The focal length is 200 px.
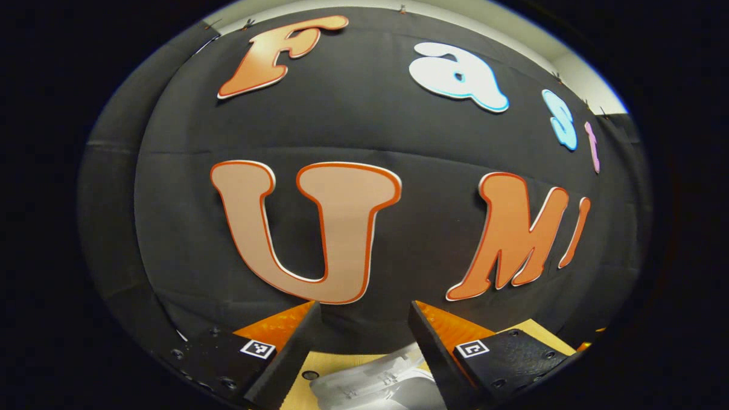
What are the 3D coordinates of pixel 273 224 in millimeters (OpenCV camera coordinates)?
(-156, 37, 304)

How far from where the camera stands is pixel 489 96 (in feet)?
0.951

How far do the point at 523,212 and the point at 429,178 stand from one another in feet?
0.806

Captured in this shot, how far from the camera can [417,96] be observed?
0.940 ft

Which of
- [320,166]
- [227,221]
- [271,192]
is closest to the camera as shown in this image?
[320,166]

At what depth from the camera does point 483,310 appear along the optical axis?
38.9 cm

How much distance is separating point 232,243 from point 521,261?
66.7cm

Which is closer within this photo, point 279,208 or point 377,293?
point 279,208

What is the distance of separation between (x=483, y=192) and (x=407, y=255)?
0.619 ft

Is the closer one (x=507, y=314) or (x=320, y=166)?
(x=320, y=166)

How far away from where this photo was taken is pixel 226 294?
326mm

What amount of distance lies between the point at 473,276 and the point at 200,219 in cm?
59.8

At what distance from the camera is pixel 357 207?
0.265 metres

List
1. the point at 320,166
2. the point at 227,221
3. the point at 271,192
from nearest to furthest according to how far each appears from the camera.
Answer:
the point at 320,166
the point at 271,192
the point at 227,221

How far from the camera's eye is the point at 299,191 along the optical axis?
0.295 meters

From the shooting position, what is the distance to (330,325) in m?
0.370

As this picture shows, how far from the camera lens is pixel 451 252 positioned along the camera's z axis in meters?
0.326

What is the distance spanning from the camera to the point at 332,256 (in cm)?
29.4

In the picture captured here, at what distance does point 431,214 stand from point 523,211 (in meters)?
0.231

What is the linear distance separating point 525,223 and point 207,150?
693 mm

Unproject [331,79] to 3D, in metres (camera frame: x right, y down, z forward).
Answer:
(-0.058, -0.258, 0.276)

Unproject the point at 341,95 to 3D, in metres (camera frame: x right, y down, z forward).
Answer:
(-0.038, -0.213, 0.281)

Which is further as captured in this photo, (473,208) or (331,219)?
(473,208)
